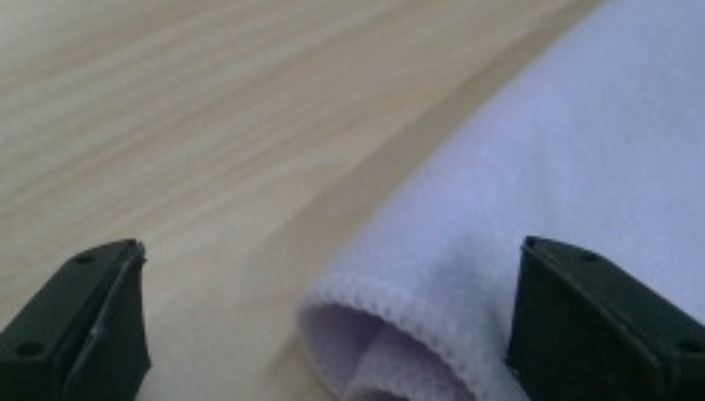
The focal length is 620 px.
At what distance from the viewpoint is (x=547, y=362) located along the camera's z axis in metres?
0.09

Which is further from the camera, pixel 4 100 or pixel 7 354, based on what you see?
pixel 4 100

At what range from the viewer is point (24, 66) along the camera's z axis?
140 mm

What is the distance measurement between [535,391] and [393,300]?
0.079ft

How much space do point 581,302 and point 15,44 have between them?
13.6 centimetres

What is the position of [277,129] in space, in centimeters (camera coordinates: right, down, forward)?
(-2.0, -1.8, 15.7)

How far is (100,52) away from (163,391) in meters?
0.09

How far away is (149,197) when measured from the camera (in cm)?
13.3

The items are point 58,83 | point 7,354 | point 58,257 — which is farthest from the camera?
point 58,83

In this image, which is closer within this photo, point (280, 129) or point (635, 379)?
point (635, 379)

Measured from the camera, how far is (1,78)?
13.6 cm

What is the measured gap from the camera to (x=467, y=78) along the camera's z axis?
0.19 m

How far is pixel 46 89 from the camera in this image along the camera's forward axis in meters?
0.14

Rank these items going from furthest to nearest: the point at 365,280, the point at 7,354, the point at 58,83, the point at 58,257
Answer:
the point at 58,83, the point at 58,257, the point at 365,280, the point at 7,354

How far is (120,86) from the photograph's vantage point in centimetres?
14.7

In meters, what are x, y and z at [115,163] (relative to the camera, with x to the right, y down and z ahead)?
(-0.054, -0.008, 0.135)

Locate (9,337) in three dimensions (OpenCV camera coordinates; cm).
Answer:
(-3.9, 1.5, 6.4)

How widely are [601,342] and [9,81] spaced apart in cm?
13.3

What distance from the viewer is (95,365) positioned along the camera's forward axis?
2.76 inches

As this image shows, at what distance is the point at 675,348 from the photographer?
2.75 inches

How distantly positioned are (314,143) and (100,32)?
0.06 metres

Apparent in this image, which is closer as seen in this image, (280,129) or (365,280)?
(365,280)

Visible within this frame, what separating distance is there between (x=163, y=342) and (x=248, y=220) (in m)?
0.04
